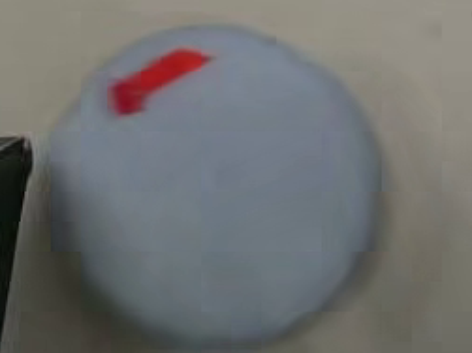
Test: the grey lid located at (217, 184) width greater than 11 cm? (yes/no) No
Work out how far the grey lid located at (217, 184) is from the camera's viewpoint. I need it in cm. 9.4 cm
